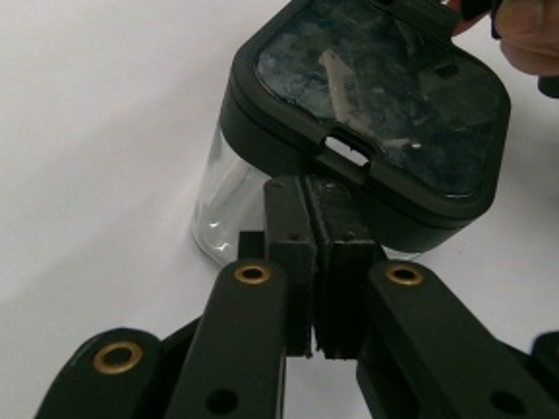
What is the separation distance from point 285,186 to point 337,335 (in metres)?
0.032

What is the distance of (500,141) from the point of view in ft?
0.376

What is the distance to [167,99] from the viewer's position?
20.4 centimetres

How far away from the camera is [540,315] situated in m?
0.202

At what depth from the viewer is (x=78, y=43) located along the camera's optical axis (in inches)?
8.15

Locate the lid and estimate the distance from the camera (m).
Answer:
[376,87], 0.112 m

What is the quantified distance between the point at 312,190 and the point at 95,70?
16.2cm

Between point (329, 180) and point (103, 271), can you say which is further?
point (103, 271)

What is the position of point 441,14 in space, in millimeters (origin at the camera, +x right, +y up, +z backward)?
(54, 65, -140)

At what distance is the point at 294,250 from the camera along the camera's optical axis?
7.5 centimetres

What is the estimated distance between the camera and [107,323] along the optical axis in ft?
0.461

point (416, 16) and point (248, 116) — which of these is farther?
point (416, 16)

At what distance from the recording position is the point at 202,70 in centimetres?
22.3

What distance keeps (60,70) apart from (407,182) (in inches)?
6.91

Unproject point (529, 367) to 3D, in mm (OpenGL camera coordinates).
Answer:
(36, -23, -62)

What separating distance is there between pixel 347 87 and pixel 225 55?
0.481ft

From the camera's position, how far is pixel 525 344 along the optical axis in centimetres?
19.0

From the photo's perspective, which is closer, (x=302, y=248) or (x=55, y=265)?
(x=302, y=248)
